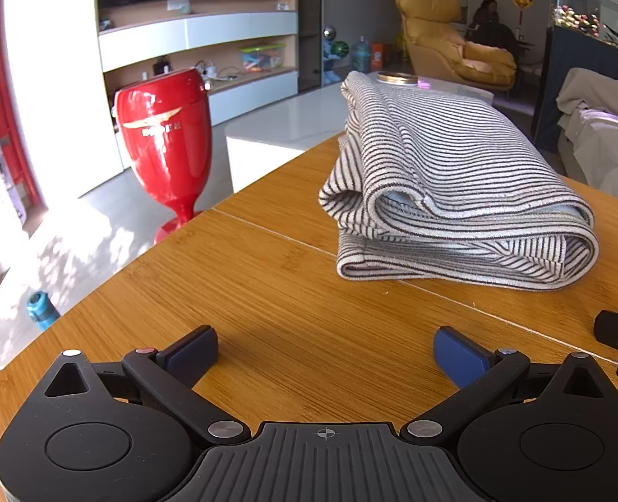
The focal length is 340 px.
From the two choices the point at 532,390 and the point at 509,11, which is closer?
the point at 532,390

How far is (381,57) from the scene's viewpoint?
3.922 m

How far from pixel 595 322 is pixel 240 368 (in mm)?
198

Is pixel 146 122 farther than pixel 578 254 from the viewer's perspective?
Yes

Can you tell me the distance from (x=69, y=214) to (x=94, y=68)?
2.323ft

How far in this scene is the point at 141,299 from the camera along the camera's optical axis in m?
0.184

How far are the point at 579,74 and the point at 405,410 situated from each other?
88.43 inches

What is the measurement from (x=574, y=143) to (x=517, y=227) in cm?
168.4

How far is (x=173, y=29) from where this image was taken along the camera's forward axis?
154.2 cm

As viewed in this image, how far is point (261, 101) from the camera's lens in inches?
91.45

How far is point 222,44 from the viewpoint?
2086 mm

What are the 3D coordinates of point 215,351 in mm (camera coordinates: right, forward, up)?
(-41, 140, -44)

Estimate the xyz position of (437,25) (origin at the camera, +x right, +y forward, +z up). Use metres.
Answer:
(0.968, 2.041, 1.738)

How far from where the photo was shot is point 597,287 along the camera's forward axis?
17.2 cm

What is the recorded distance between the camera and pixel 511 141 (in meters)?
0.193

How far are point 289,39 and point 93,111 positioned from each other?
174.2 cm

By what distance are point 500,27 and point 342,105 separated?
10.079 ft

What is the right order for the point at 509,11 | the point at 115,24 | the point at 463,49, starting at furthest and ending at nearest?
1. the point at 509,11
2. the point at 463,49
3. the point at 115,24

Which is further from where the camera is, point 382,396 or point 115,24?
point 115,24

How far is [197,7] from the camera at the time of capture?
1673mm

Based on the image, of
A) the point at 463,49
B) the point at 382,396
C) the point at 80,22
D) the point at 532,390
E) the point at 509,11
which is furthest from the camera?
the point at 509,11

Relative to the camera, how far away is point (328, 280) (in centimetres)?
19.3

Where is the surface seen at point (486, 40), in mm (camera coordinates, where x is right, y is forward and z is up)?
(1780, 2600, 2158)
